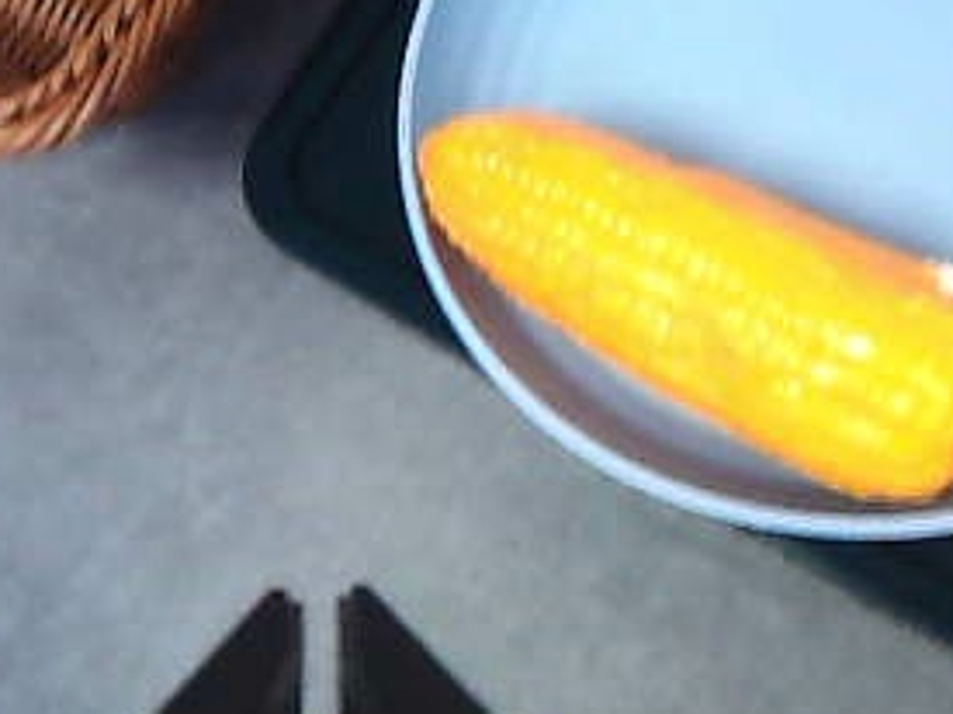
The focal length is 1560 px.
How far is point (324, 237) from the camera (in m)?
0.392
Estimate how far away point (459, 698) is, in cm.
10.0
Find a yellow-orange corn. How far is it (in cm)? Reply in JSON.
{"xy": [864, 365], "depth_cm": 29.1}
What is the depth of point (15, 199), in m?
0.434
